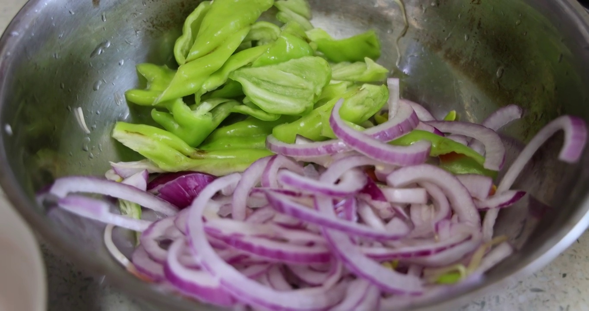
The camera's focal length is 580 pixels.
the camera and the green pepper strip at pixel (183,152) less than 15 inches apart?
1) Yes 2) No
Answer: 1) Yes
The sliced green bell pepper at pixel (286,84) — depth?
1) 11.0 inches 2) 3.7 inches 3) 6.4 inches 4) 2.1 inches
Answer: 1) 11.0 inches
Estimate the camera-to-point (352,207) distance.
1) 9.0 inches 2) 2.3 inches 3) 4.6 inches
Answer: 1) 9.0 inches
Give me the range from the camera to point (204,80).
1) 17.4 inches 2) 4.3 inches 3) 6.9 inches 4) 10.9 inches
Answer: 4) 10.9 inches
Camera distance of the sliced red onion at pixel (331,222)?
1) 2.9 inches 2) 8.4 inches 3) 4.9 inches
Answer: 2) 8.4 inches
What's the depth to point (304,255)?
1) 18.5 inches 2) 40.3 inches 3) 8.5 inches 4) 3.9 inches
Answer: 3) 8.5 inches
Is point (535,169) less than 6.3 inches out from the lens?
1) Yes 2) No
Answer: 2) No
